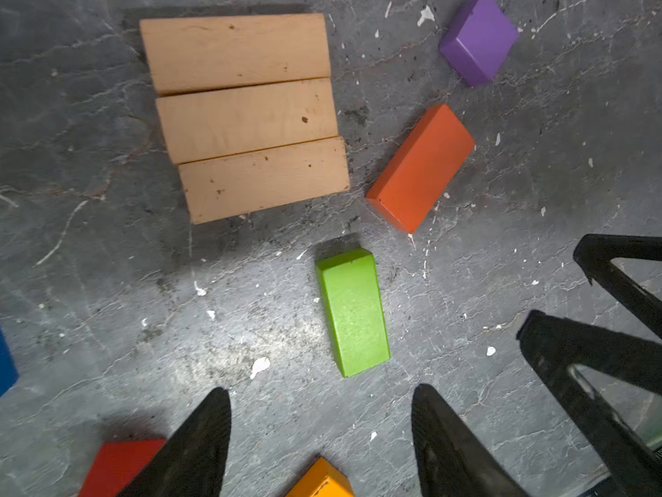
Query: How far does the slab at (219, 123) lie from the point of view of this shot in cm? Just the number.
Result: 12.9
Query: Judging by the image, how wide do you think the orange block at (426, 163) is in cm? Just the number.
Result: 3.2
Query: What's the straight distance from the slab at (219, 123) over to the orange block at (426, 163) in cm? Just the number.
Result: 10.4
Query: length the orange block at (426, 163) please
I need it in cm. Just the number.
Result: 6.2
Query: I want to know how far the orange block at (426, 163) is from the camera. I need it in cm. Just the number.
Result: 16.0
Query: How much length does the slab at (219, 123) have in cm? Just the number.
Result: 7.4
